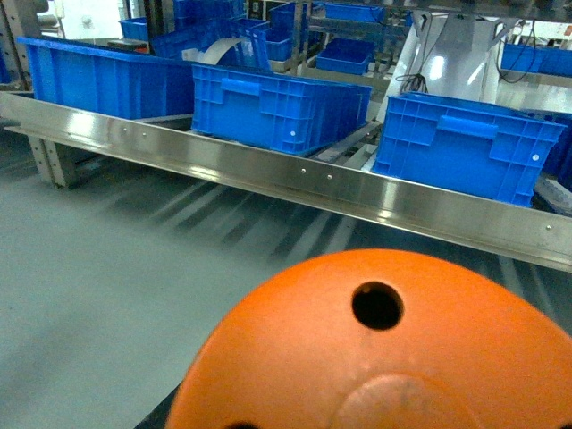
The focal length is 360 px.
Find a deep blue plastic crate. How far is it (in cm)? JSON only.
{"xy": [277, 112], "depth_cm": 81.4}
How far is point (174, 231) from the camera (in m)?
1.151
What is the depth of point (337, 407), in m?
0.060
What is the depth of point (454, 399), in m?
0.060
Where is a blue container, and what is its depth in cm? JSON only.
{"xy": [481, 149], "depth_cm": 68.5}
